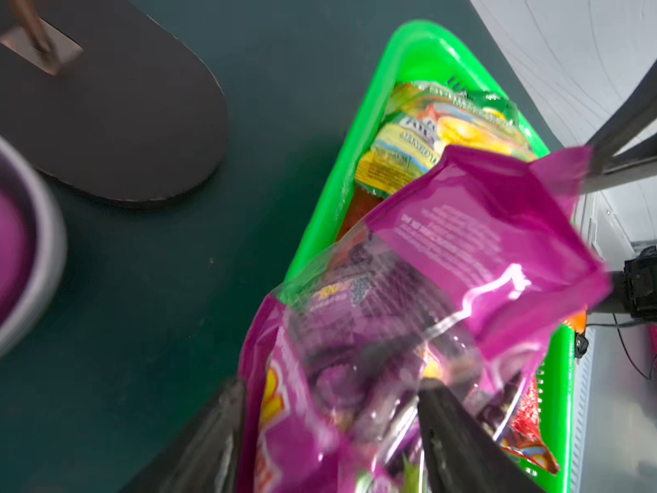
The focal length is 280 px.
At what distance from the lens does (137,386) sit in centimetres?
17.3

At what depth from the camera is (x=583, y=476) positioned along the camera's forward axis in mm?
401

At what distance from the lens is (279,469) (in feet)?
0.269

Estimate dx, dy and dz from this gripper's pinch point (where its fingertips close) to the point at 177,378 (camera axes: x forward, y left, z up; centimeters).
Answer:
(8.7, 10.0, -3.2)

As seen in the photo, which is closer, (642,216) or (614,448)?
(614,448)

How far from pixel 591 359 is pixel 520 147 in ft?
1.584

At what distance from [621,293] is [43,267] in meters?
0.635

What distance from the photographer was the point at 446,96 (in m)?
0.188

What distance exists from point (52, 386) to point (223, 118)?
0.183 metres

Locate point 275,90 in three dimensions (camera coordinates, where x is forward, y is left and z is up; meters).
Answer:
(0.247, 0.047, 0.132)

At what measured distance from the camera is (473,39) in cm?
43.7

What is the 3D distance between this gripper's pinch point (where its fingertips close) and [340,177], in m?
0.107

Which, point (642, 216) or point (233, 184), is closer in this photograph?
point (233, 184)

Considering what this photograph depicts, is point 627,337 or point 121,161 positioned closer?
point 121,161

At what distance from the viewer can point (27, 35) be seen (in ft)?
0.507

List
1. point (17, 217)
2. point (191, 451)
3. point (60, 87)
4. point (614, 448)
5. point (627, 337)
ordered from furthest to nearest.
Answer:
point (627, 337) → point (614, 448) → point (60, 87) → point (17, 217) → point (191, 451)

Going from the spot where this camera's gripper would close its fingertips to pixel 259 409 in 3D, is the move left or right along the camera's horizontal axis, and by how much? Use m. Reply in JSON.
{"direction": "left", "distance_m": 0.024}

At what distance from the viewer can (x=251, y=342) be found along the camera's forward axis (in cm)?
10.3

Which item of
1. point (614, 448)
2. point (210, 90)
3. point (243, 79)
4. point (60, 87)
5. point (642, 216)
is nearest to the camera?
point (60, 87)

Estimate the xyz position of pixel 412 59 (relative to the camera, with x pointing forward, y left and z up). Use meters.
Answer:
(0.217, -0.068, 0.141)

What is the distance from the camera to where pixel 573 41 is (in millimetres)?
466

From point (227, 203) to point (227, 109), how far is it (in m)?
0.066

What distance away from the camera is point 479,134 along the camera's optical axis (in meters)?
0.178

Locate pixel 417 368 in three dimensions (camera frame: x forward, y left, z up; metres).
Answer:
(0.091, -0.029, -0.037)

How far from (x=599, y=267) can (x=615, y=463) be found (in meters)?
0.601

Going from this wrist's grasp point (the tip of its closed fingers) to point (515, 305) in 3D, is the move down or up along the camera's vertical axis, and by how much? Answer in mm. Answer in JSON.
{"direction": "up", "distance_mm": 27}

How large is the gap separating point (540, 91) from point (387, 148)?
0.587 m
